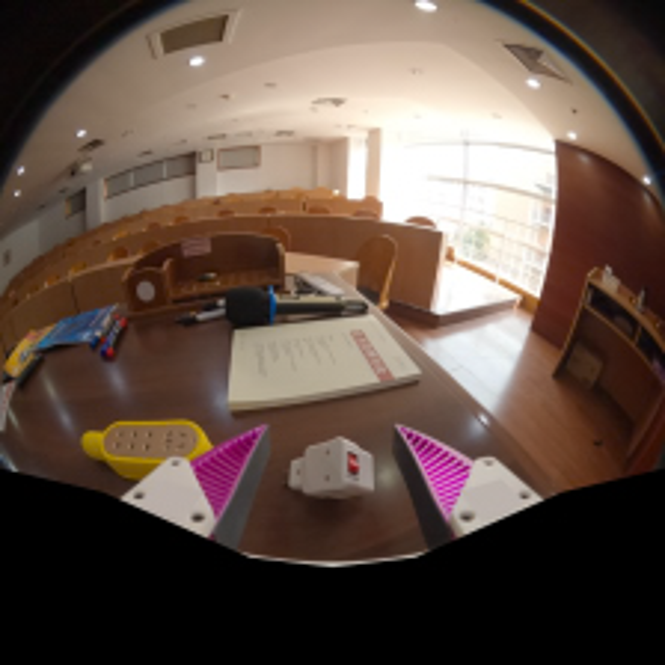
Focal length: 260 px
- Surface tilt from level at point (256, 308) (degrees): 68
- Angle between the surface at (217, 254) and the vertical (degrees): 6
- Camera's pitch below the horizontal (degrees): 31
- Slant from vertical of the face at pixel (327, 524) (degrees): 90
